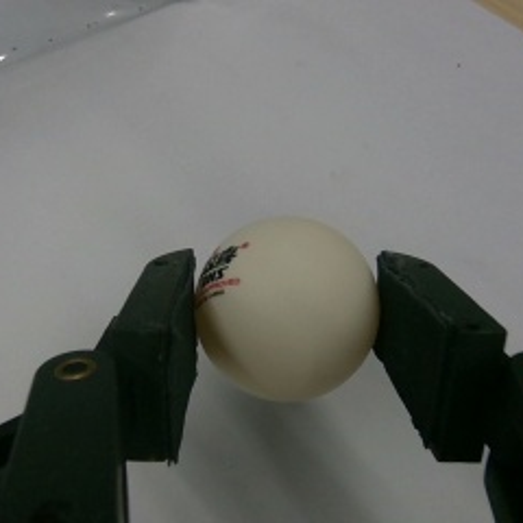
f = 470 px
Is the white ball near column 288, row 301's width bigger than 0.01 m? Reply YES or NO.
YES
